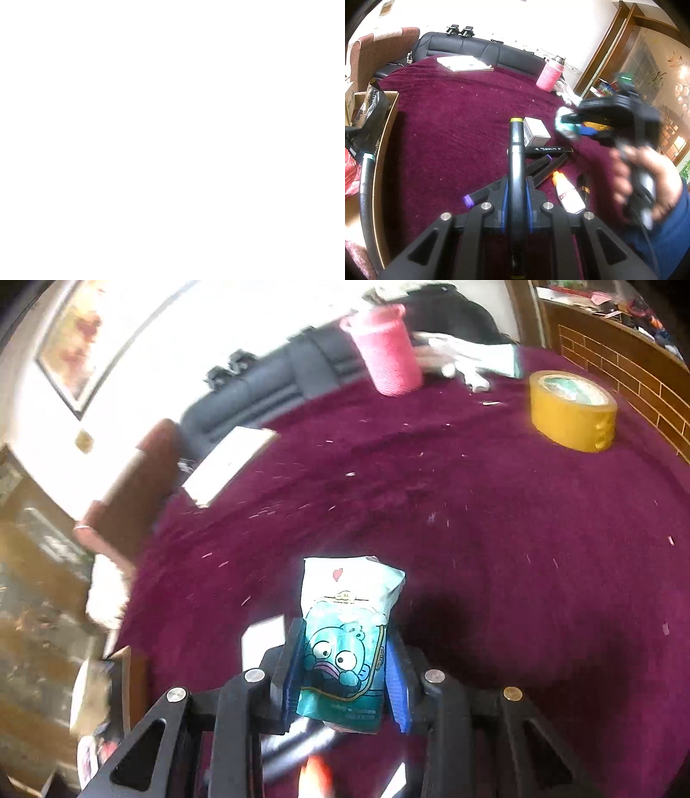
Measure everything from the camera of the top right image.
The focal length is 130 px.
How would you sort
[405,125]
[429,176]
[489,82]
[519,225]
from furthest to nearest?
[489,82]
[405,125]
[429,176]
[519,225]

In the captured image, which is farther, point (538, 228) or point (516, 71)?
point (516, 71)

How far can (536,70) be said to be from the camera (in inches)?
53.72

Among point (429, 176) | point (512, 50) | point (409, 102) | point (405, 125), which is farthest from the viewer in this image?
point (512, 50)

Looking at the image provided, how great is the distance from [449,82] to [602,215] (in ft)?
1.47

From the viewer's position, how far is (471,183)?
0.14m

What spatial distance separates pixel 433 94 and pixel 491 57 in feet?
3.99

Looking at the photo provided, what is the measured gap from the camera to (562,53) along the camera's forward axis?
138.7 cm

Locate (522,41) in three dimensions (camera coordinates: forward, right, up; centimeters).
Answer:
(124.8, 6.2, 126.2)

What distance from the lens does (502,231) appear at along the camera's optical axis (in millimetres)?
64

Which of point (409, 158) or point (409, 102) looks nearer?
point (409, 158)

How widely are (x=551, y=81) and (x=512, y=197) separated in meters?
0.54

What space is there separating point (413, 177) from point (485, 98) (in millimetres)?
232

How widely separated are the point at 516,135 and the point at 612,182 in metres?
0.29

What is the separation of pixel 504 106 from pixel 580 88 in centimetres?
166.7

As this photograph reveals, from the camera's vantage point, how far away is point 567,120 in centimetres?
20.1

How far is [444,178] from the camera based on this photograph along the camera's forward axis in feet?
0.42

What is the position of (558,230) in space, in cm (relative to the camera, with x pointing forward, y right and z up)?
(5.6, 2.2, -4.4)

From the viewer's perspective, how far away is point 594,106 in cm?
13.4

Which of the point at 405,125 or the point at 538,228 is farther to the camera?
the point at 405,125

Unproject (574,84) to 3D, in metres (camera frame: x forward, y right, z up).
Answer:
(1.719, 0.868, 0.925)

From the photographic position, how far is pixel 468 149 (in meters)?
0.17

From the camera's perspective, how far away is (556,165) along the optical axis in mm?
201
